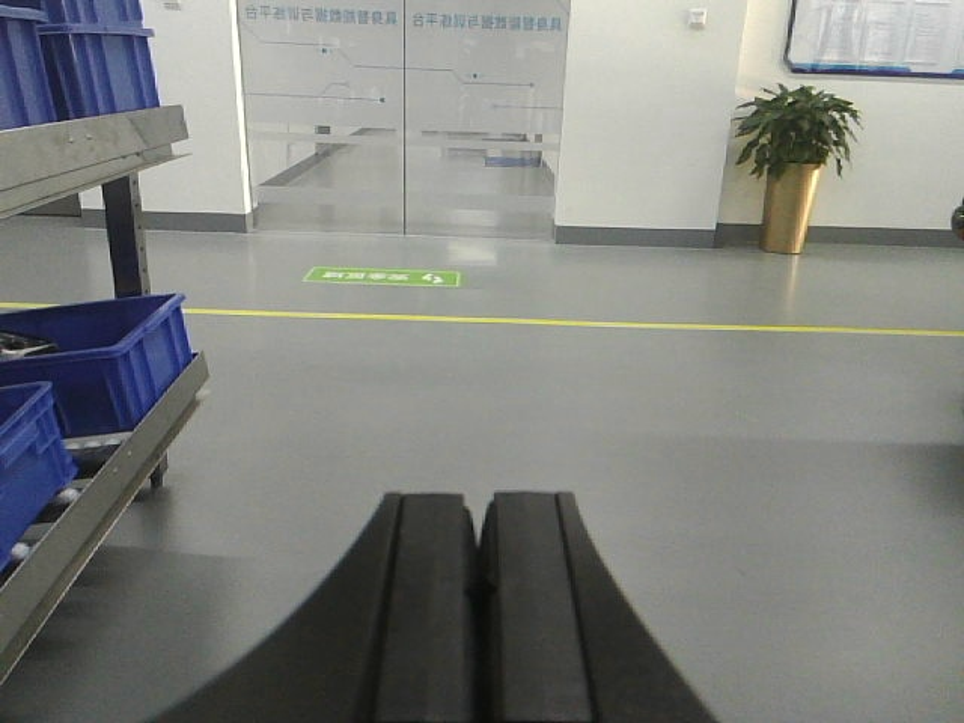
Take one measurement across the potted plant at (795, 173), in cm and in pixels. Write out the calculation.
True size ~ 88.0 cm
Edge pixels: (792, 251), (800, 86)
Apparent size = sqrt((800 - 792)**2 + (251 - 86)**2) = 165 px
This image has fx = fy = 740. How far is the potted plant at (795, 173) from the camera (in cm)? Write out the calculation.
Distance from the camera = focal length * true size / apparent size = 740 * 88.0 / 165 = 394.7 cm
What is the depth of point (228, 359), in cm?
250.6
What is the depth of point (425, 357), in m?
2.573
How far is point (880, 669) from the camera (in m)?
1.321
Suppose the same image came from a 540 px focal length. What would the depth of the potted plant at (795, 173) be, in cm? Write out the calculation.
Distance from the camera = focal length * true size / apparent size = 540 * 88.0 / 165 = 288.0 cm
